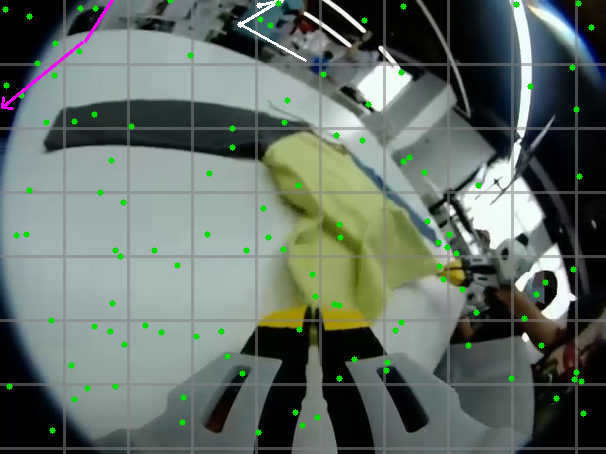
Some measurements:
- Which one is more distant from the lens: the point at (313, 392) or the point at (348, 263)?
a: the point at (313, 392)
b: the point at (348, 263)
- b
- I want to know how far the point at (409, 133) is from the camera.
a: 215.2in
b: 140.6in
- b
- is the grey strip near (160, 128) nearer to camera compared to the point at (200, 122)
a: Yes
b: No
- a
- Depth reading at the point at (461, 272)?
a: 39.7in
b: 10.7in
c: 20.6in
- b
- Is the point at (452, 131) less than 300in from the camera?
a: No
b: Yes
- b
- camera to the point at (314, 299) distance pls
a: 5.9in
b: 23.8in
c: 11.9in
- a
